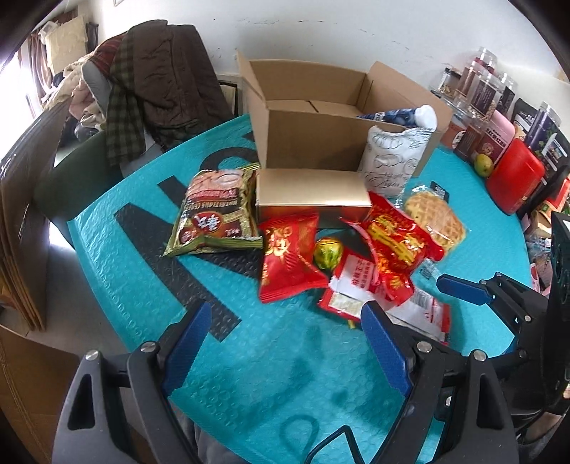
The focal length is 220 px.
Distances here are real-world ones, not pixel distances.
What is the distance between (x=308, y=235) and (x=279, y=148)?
9.1 cm

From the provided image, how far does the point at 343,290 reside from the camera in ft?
0.52

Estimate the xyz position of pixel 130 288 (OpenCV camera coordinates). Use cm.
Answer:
(-12.7, 3.9, 14.6)

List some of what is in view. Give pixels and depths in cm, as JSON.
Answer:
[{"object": "green noodle bag", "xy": [214, 214], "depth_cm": 16.7}, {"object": "open cardboard box", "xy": [306, 143], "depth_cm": 19.2}, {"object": "small tan box", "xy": [314, 193], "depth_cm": 17.8}, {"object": "round foil sweet", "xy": [328, 253], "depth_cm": 16.6}, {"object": "white cap", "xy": [425, 117], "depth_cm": 17.5}, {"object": "small red pouch", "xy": [289, 261], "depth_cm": 15.5}]

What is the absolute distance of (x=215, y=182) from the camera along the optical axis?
0.18 metres

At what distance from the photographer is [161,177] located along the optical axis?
21.6cm

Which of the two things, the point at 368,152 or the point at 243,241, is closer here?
the point at 243,241

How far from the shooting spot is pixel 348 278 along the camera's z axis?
16.4 centimetres

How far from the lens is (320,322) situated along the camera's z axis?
15.7 centimetres

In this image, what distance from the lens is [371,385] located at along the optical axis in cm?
13.0

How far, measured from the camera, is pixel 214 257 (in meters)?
0.18

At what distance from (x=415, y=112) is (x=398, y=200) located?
0.11 m

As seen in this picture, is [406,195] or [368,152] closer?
[368,152]

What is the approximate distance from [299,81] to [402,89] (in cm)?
18.4

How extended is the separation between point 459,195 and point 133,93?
83.2 cm

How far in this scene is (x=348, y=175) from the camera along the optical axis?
19.3 centimetres

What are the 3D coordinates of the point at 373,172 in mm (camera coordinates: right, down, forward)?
(88, -67, 193)

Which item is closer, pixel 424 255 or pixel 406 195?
pixel 424 255
